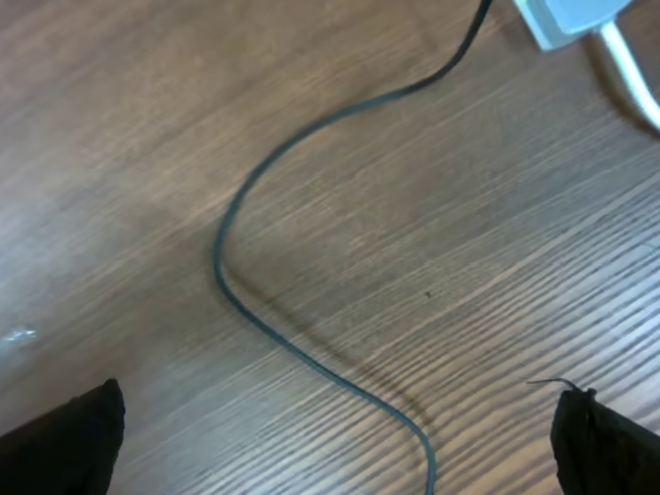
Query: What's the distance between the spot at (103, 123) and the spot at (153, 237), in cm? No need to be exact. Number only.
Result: 7
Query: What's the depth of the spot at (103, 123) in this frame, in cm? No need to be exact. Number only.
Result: 26
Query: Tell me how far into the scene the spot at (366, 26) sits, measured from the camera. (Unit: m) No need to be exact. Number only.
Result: 0.25
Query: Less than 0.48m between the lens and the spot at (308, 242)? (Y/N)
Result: Y
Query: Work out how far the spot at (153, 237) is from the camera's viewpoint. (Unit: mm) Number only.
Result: 262
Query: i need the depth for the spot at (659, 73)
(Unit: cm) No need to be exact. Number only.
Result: 25
